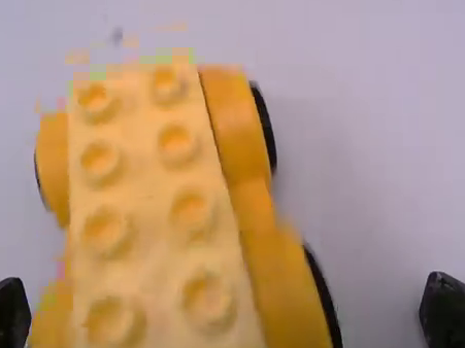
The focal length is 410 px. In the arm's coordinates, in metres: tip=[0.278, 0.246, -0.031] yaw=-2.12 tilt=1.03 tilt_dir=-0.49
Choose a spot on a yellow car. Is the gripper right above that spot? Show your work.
Yellow car: at (180, 218)
Spot straight below the gripper: (225, 299)
Error right in the image: about -0.005 m
Error up in the image: about 0.009 m
Image right, in the arm's axes = (cos(yaw), sin(yaw)) = (cos(-2.12), sin(-2.12)) = (-0.522, -0.853)
Image up, in the arm's axes = (-sin(yaw), cos(yaw)) = (0.853, -0.522)
Move = error right * image right + error up * image up = -0.005 * (-0.522, -0.853) + 0.009 * (0.853, -0.522) = (0.010, 0.000) m
New position = tip + move = (0.278, 0.246) + (0.010, 0.000) = (0.288, 0.246) m
Length of the move = sqrt(0.010^2 + 0.000^2) = 0.010 m
Lined up (within 0.02 m)? 0.010 < 0.02, so yes
